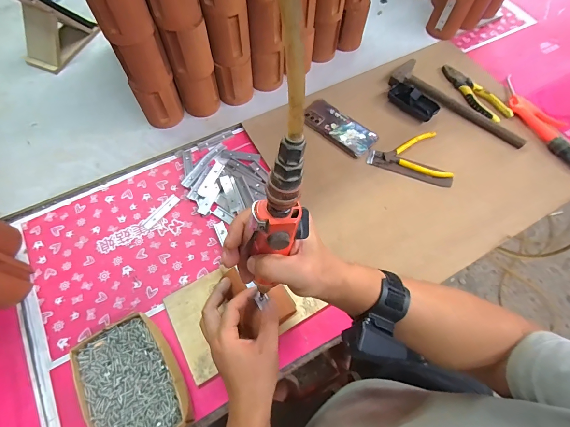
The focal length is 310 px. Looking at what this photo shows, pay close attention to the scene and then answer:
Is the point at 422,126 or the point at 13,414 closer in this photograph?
the point at 13,414

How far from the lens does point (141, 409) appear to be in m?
0.400

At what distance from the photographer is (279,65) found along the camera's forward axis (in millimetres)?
651

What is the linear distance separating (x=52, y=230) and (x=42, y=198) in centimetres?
6.4

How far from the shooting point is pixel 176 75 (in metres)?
0.573

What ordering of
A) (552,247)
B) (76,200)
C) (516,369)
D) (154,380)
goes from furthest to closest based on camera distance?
(552,247), (76,200), (154,380), (516,369)

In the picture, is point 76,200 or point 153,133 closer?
point 76,200

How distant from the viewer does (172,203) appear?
1.914ft

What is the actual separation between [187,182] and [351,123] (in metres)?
0.356

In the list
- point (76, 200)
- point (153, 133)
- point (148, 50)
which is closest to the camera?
point (148, 50)

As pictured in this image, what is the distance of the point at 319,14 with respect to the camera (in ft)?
2.021

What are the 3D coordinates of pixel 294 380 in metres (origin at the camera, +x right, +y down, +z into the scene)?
(0.033, 0.549, 1.013)

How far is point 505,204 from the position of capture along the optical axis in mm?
569

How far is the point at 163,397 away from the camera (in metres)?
0.410

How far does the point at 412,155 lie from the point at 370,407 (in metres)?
0.463

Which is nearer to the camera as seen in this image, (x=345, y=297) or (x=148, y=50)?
(x=345, y=297)

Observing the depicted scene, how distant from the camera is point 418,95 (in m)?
0.646

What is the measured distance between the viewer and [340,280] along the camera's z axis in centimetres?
32.4

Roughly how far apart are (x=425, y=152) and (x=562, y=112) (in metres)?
0.326

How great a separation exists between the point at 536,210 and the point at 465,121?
8.70 inches

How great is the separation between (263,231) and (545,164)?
2.080 feet

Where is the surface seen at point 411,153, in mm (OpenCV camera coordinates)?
(262, -124, 635)

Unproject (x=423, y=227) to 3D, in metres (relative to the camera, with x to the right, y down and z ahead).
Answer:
(0.258, 0.026, 0.573)
